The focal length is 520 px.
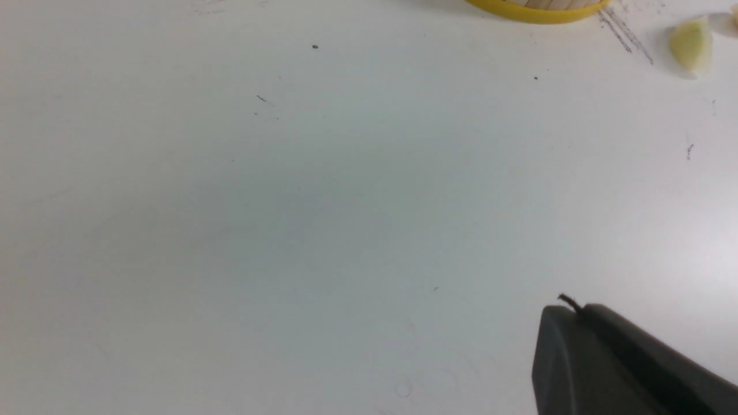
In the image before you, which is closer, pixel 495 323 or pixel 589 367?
pixel 589 367

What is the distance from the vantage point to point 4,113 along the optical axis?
33.5 cm

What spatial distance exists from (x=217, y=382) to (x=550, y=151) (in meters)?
0.287

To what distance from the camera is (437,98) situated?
1.314 feet

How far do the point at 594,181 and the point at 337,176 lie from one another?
197 mm

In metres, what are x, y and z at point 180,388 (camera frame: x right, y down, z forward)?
(-0.108, 0.098, 0.294)

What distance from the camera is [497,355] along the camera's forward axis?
1.095 ft

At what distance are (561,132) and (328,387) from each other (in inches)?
10.28

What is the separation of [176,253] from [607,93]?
358 mm

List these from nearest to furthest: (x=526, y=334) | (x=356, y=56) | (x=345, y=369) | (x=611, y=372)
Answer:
1. (x=611, y=372)
2. (x=345, y=369)
3. (x=526, y=334)
4. (x=356, y=56)

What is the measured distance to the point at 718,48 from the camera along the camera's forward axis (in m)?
0.479

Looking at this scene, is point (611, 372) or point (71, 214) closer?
point (611, 372)

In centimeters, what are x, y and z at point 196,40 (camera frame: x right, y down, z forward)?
(-12.8, -12.7, 38.2)

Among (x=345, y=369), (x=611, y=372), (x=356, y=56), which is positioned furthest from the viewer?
(x=356, y=56)

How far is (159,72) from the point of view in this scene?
14.41 inches

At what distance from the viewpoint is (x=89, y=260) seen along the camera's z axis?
0.311m

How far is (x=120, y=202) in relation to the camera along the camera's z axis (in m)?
0.327

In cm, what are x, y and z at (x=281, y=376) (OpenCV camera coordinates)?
(-5.3, 9.6, 30.6)

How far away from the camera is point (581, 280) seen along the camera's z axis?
36.5 centimetres

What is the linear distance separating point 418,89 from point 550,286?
17.5 cm

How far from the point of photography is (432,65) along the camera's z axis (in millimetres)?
411
